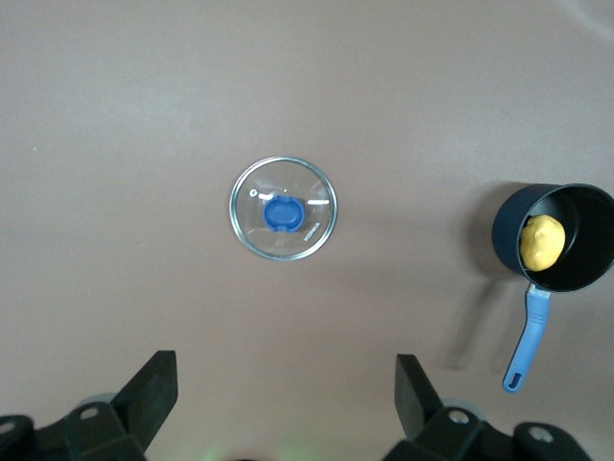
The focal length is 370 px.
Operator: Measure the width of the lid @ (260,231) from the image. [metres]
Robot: ~0.174 metres
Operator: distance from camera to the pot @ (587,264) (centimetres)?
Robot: ~59.6 centimetres
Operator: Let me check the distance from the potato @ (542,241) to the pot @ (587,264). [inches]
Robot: ~3.3 inches
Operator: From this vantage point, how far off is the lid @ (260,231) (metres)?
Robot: ~0.613 metres
